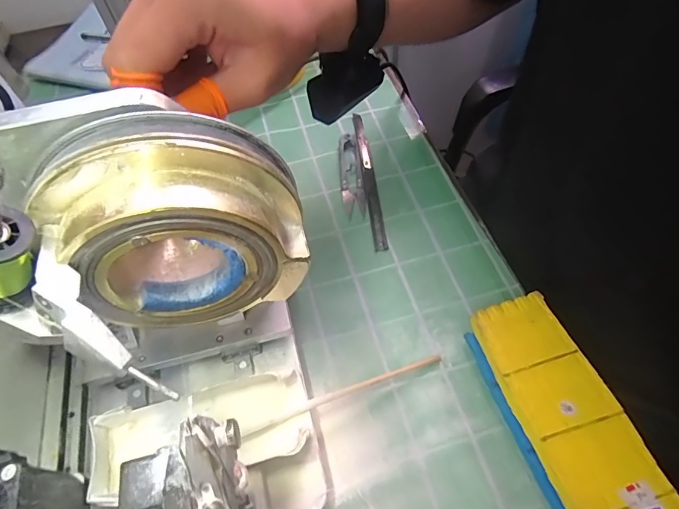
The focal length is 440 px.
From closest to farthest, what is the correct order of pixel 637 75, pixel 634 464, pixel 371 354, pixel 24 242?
1. pixel 24 242
2. pixel 634 464
3. pixel 371 354
4. pixel 637 75

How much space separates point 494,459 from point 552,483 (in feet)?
0.113

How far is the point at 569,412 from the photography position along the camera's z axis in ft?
0.894

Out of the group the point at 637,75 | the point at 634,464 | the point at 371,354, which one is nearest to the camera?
the point at 634,464

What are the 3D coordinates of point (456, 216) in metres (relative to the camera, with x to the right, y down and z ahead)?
(0.105, -0.034, 0.392)

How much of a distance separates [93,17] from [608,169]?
61.6cm

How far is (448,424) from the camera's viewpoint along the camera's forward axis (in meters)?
0.296

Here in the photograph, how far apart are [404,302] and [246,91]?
0.197 m

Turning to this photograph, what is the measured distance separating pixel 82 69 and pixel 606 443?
2.026 feet

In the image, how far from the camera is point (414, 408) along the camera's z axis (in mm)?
304

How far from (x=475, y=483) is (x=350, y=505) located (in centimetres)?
8.1

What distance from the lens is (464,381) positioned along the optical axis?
0.311 meters

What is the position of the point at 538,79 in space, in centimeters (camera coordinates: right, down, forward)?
(17.5, -15.4, 38.5)

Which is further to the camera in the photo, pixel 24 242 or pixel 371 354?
pixel 371 354

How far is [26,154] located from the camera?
0.585ft

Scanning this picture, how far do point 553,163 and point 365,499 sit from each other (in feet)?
1.086

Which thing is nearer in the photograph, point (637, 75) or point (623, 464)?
point (623, 464)

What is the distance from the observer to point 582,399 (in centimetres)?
27.8

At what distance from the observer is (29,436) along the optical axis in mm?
282

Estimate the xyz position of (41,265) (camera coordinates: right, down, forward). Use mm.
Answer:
(-115, 4, 169)

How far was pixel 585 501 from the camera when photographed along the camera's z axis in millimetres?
247

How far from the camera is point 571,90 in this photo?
0.383m

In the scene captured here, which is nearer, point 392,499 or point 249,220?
point 249,220
